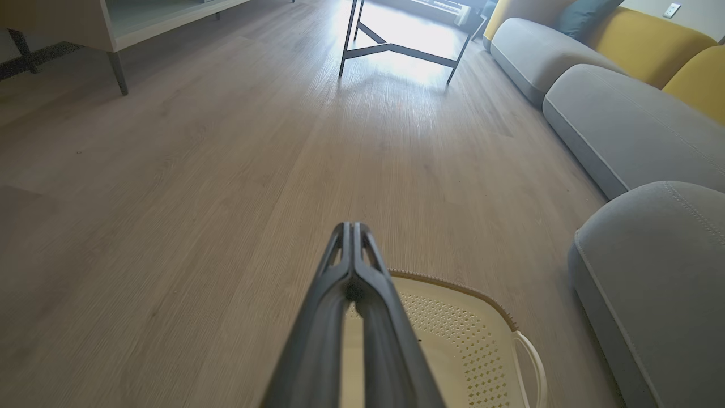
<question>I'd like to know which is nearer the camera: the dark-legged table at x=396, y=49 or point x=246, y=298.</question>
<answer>point x=246, y=298</answer>
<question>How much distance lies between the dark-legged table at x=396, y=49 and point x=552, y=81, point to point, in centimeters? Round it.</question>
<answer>91 centimeters</answer>
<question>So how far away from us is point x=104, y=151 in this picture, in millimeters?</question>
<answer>700 millimeters</answer>
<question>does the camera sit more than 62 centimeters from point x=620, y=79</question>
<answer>yes</answer>
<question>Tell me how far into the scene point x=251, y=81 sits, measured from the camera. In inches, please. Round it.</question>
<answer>44 inches</answer>
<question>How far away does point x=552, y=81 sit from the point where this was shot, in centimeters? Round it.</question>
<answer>154 centimeters</answer>
